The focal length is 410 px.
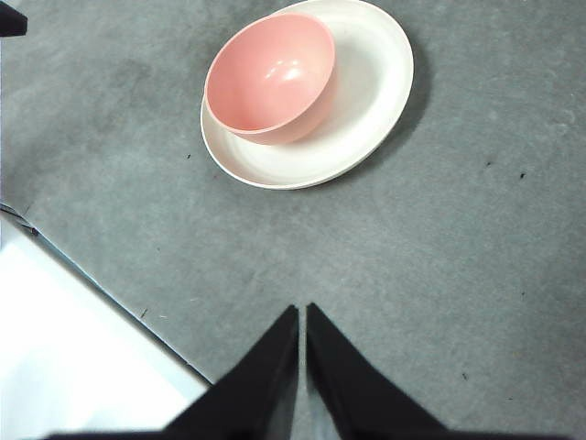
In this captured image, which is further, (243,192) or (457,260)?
(243,192)

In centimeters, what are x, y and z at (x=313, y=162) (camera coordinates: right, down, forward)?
(1.2, -4.9, 35.9)

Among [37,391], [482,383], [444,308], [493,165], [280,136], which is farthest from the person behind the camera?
[37,391]

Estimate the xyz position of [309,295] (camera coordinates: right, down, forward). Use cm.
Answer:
(0.7, 6.0, 32.1)

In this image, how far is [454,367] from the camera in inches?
10.70

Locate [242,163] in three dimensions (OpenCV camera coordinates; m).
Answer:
(-0.053, -0.050, 0.377)

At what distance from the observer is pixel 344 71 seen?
0.387m

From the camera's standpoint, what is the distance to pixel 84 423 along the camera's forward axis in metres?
0.345

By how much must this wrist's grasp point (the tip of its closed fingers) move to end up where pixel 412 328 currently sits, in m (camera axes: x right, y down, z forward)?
(0.077, 0.047, 0.165)

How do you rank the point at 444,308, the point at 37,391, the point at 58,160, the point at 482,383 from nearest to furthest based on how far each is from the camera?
the point at 482,383
the point at 444,308
the point at 37,391
the point at 58,160

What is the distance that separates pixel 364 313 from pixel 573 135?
0.643 ft

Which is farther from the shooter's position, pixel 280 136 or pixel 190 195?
pixel 190 195

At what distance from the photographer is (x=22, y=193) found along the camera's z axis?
0.476 metres

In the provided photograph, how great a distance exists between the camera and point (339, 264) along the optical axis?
322mm

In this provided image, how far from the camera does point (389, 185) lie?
1.084 ft

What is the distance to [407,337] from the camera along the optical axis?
0.941 feet

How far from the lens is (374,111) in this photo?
0.345 m

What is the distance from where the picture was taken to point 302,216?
0.348 metres

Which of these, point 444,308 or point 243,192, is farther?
point 243,192

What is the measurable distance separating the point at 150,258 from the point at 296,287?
0.149m

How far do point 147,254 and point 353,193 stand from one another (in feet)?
0.658

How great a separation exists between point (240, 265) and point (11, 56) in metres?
0.515

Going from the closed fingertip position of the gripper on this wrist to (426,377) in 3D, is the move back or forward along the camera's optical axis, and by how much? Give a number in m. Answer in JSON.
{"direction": "forward", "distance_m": 0.152}

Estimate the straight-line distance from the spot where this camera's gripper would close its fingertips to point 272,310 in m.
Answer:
0.210

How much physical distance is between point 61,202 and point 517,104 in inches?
17.76

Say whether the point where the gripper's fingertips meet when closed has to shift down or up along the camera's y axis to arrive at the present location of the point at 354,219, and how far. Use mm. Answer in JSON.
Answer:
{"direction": "up", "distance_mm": 29}

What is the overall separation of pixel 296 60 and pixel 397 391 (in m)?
0.357
